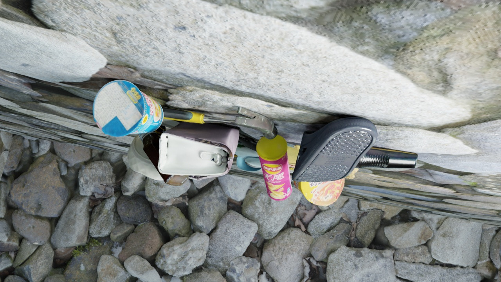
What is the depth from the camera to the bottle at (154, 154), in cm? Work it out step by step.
Edge pixels: (149, 133), (176, 185)
Physical span across the line of sight ≈ 13.7 cm
Span in pixels = √((176 - 149)² + (185 - 133)²) = 59 px
Focal length ≈ 360 px
Depth = focal length × physical span / span in pixels = 360 × 13.7 / 59 = 83.6 cm
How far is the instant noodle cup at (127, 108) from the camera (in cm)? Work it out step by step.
Edge pixels: (92, 108), (162, 108)
Physical span across the line of sight ≈ 13.0 cm
Span in pixels = 162 - 92 = 70 px
Depth = focal length × physical span / span in pixels = 360 × 13.0 / 70 = 66.9 cm
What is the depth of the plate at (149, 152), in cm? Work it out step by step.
Edge pixels: (150, 132), (174, 185)
Physical span across the line of sight ≈ 15.3 cm
Span in pixels = √((174 - 150)² + (185 - 132)²) = 58 px
Depth = focal length × physical span / span in pixels = 360 × 15.3 / 58 = 95.0 cm
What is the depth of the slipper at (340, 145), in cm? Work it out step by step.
Edge pixels: (301, 141), (376, 140)
Physical span across the line of sight ≈ 14.2 cm
Span in pixels = √((376 - 301)² + (141 - 140)²) = 75 px
Depth = focal length × physical span / span in pixels = 360 × 14.2 / 75 = 68.2 cm
